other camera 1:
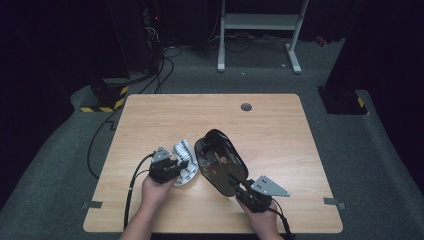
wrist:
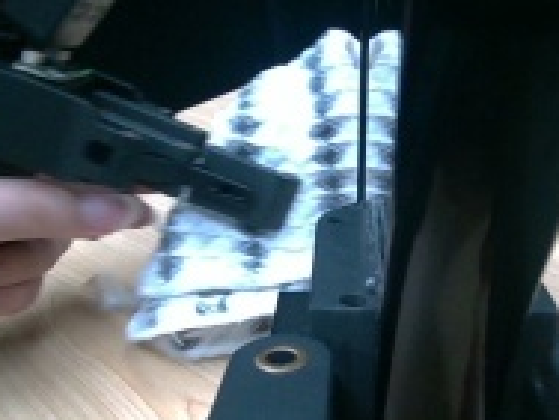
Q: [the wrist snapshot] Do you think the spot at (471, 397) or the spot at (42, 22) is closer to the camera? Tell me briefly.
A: The spot at (471, 397) is in front.
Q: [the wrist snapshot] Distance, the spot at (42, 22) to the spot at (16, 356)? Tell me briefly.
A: 5.8 inches or so.
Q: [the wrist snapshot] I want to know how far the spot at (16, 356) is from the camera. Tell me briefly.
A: I'd say 11.8 inches.
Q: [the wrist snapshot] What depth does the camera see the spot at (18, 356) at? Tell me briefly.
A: It's 11.8 inches away.
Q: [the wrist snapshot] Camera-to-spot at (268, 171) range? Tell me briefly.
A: I'd say 9.9 inches.
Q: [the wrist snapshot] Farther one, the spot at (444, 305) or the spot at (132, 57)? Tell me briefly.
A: The spot at (132, 57), I'd say.
